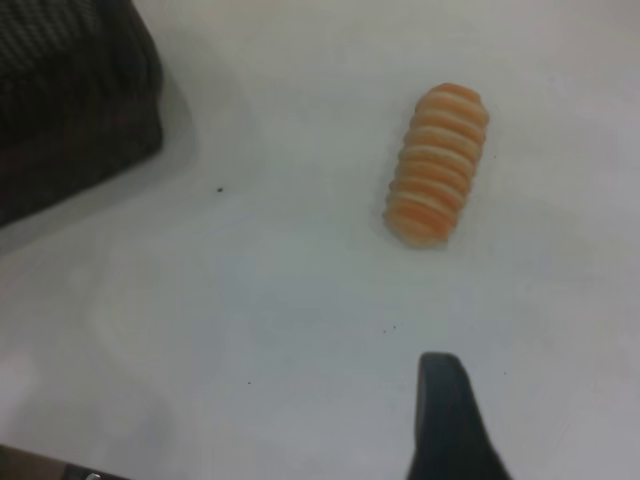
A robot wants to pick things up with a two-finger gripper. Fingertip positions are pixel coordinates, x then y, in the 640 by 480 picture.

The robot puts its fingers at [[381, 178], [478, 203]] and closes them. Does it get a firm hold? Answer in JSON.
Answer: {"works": true}

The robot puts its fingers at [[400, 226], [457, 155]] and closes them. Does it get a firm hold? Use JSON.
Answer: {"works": false, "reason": "too_narrow"}

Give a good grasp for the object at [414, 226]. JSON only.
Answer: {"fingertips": [[387, 156], [487, 180]]}

